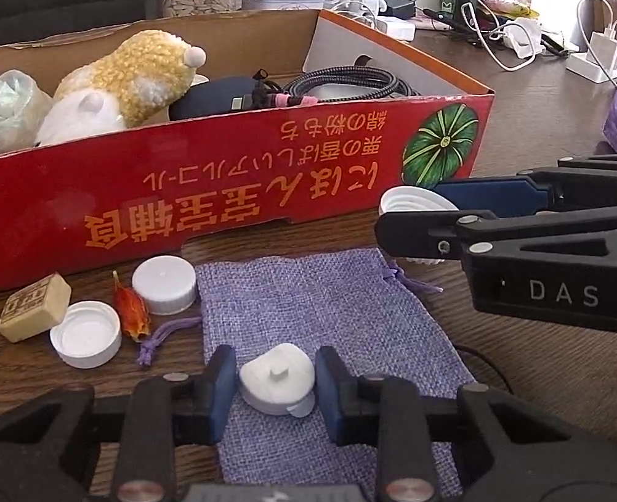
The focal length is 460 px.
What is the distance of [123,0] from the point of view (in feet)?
1.568

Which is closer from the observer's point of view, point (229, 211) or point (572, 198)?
point (572, 198)

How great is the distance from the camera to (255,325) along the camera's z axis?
184 millimetres

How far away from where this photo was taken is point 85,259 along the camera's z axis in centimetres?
19.7

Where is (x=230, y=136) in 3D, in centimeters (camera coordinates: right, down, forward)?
(-3.3, -4.9, 19.1)

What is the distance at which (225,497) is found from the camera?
0.057 metres

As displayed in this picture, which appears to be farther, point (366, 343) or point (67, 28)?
point (67, 28)

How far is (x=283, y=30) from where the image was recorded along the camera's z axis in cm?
39.6

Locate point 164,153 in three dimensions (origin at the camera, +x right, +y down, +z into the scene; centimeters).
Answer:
(-5.9, -4.0, 18.1)

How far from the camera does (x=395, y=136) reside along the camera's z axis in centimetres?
23.7

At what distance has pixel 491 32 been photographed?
70.6cm

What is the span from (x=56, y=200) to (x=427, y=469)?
0.171 meters

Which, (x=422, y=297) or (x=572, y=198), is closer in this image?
(x=572, y=198)

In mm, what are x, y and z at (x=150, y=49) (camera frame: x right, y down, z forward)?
(-96, -125, 254)

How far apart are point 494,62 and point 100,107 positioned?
1.970 feet

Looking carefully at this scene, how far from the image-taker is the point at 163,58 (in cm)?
25.6

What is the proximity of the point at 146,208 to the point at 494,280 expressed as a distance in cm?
14.6

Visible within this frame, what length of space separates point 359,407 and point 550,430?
0.143ft

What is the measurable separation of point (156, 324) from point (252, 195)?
3.01 inches

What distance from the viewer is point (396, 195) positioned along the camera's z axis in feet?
0.688

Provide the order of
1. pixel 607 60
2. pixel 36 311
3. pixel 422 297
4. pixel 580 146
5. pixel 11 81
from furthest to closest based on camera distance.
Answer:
pixel 607 60 → pixel 580 146 → pixel 11 81 → pixel 422 297 → pixel 36 311

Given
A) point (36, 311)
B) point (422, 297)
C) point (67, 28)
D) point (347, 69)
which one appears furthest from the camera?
point (67, 28)

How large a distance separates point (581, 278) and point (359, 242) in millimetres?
147
